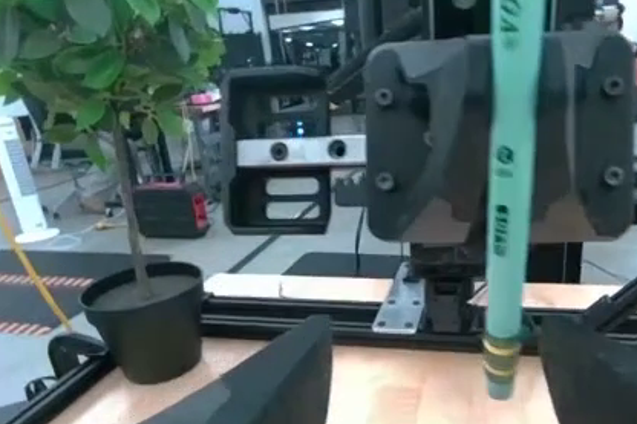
> how far is the potted green plant at [97, 68] off the gripper centerline, left or right, in m?
0.236 meters left
> Where does the green pencil at [507, 172] sit relative to the end effector, in its frame, along all three axes, in m?
0.009 meters right; 0.040 meters up; 0.014 meters back
> The potted green plant at [97, 68]: how far in front of the fingers, along the direction the hand points, in m?
0.299 meters
